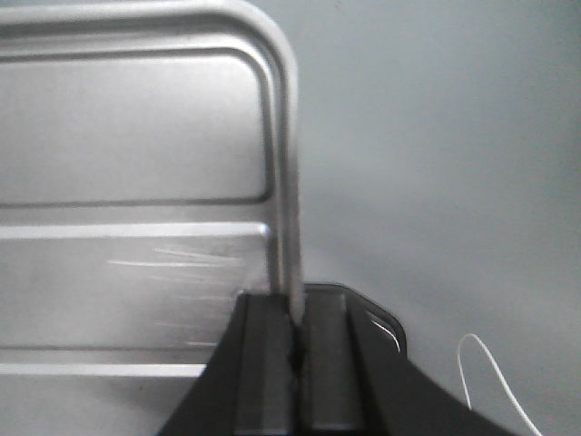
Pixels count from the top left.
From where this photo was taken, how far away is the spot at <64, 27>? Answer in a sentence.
The spot at <64, 27> sits about 4.1 inches away.

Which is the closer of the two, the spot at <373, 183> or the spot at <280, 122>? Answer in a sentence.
Pretty sure it's the spot at <280, 122>.

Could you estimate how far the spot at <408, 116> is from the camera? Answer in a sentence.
It's roughly 37.8 inches from the lens.

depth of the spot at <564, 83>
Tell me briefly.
About 37.8 inches from the camera.

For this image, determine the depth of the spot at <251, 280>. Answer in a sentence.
The spot at <251, 280> sits about 4.9 inches away.

